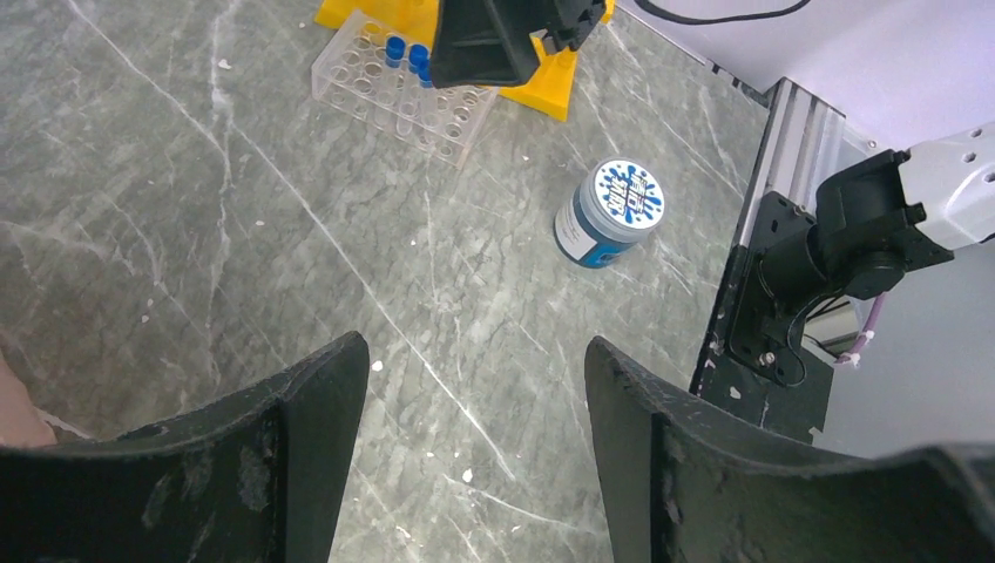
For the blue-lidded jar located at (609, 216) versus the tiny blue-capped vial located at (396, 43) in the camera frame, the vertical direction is down.
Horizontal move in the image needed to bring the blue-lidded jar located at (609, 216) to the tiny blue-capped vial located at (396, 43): left.
